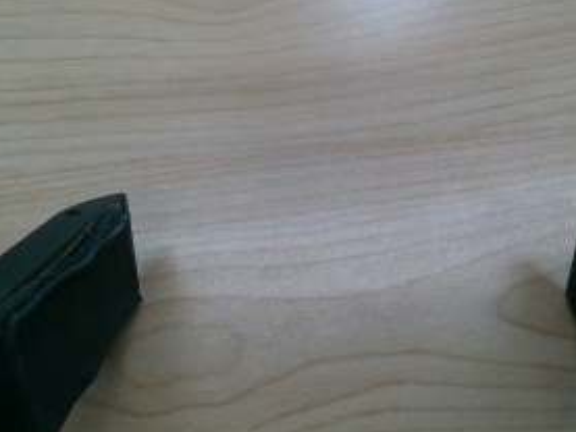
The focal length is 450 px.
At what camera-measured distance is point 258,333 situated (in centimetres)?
9.5

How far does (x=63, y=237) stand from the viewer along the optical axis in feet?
0.24

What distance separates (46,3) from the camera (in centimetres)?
13.7

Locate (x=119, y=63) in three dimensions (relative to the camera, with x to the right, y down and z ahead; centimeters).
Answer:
(-4.7, -4.3, 12.6)

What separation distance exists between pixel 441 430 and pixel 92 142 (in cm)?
10.4

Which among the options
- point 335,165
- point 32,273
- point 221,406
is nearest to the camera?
point 32,273

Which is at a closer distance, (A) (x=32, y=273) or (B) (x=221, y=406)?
(A) (x=32, y=273)

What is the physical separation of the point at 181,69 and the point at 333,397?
9.2 cm

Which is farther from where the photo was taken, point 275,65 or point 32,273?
point 275,65

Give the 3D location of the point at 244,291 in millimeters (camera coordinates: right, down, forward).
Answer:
(-9, 16, 99)

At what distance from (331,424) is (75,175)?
83 millimetres

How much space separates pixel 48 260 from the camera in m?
0.07

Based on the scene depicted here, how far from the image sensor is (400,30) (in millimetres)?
126

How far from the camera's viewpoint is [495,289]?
0.314 feet

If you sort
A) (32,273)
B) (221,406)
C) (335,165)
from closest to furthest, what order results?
(32,273) → (221,406) → (335,165)

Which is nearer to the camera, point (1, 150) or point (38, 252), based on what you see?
point (38, 252)

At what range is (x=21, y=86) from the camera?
0.12 metres

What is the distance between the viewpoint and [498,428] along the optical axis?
85 mm

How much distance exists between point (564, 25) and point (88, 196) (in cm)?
13.8

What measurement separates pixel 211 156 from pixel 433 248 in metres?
0.06

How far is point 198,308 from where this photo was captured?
98 millimetres

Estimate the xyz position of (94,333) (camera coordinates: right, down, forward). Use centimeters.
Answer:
(-3.2, 1.9, 7.6)
